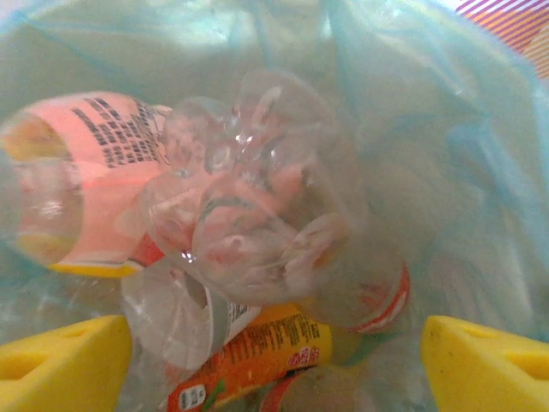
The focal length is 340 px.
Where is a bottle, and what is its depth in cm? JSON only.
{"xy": [79, 154], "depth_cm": 10.2}
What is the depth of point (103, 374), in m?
0.08
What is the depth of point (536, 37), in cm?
31.9
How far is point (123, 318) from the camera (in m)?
0.09
